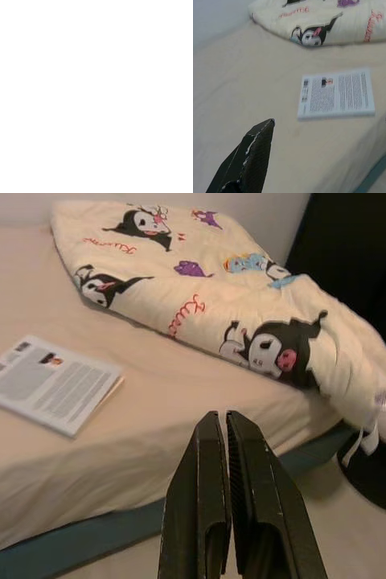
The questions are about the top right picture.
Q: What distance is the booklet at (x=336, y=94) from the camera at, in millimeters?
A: 524 millimeters
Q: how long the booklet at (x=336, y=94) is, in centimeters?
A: 19.8 centimeters
